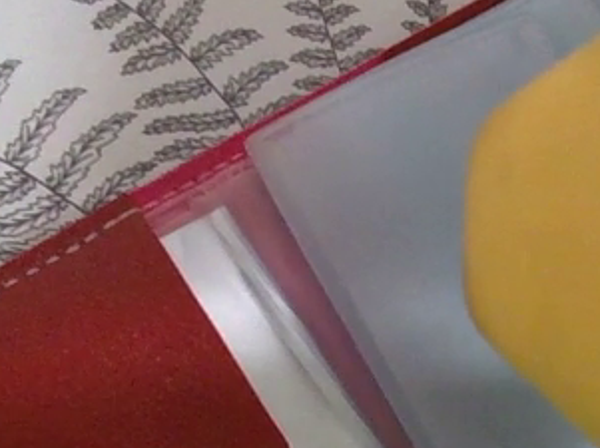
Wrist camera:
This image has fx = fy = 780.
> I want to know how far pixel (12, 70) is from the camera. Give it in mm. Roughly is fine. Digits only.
109
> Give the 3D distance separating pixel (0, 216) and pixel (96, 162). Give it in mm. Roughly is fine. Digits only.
15
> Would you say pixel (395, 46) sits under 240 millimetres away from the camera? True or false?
true
